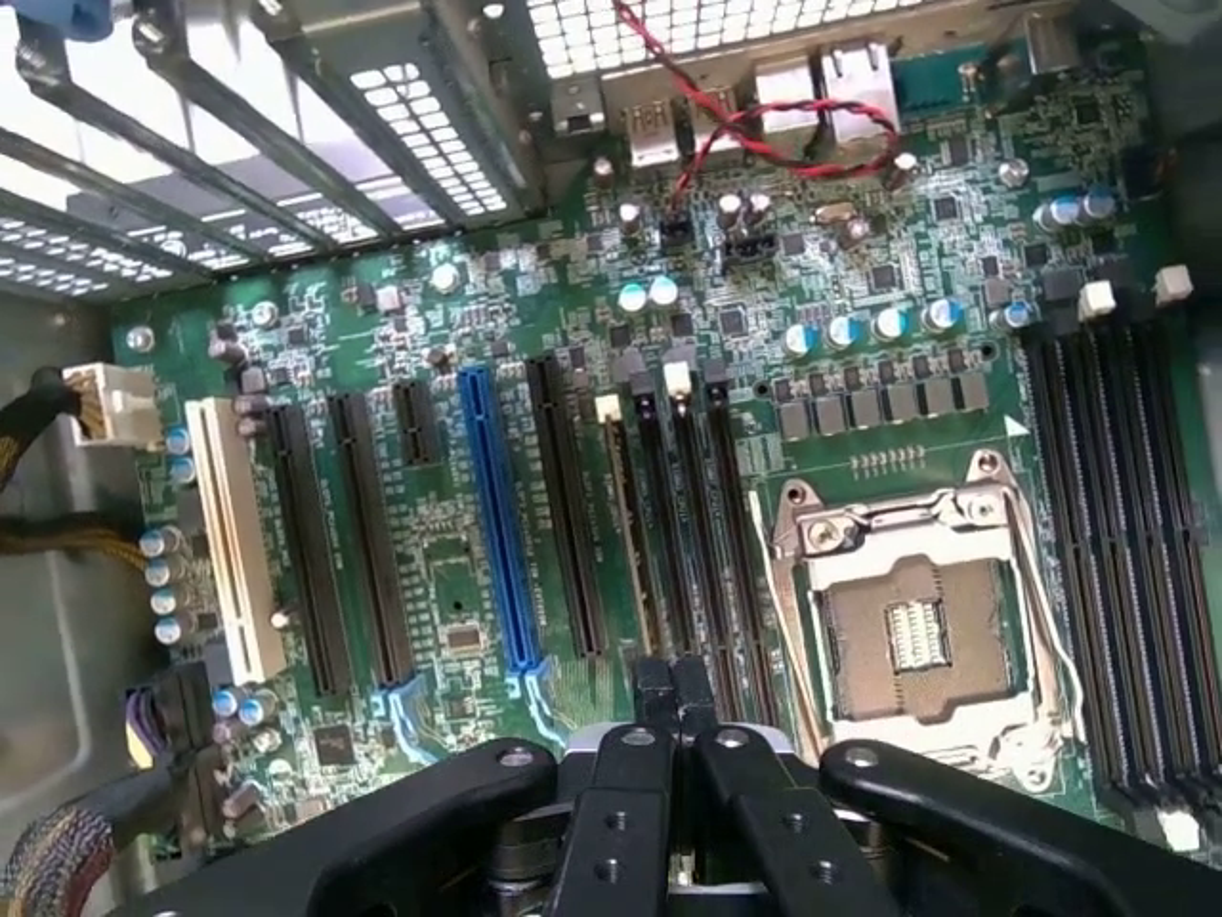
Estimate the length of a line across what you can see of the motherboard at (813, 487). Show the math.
Actual size ≈ 31.4 cm
Edges: (152, 570), (1202, 439)
Size in pixels = √((1202 - 152)² + (570 - 439)²) = 1058 px
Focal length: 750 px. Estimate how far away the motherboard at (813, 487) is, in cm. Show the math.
Depth = focal length · actual size / size in pixels = 750 · 31.4 / 1058 = 22.3 cm
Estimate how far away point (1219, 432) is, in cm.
21.3
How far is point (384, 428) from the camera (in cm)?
23.2
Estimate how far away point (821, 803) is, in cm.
8.8
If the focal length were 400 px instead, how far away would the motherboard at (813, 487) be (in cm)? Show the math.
Depth = focal length · actual size / size in pixels = 400 · 31.4 / 1058 = 11.9 cm
